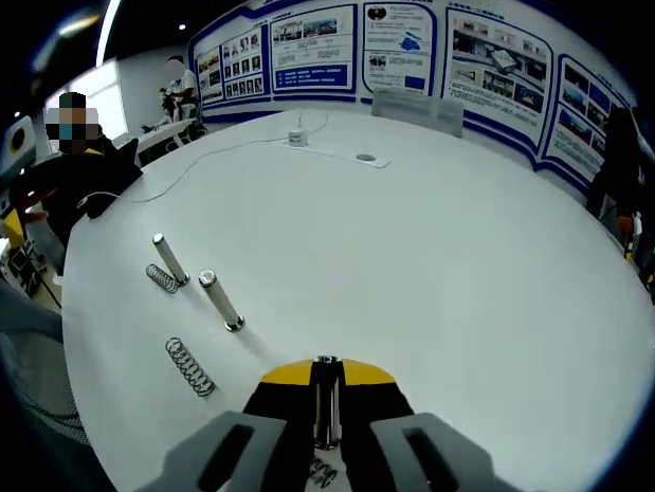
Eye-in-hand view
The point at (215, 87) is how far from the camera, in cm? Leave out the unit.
275.1

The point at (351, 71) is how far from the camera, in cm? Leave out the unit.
170.3

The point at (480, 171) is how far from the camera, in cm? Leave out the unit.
43.1

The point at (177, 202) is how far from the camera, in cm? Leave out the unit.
31.5

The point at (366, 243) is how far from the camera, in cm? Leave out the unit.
22.9

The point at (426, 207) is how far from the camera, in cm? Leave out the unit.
28.7

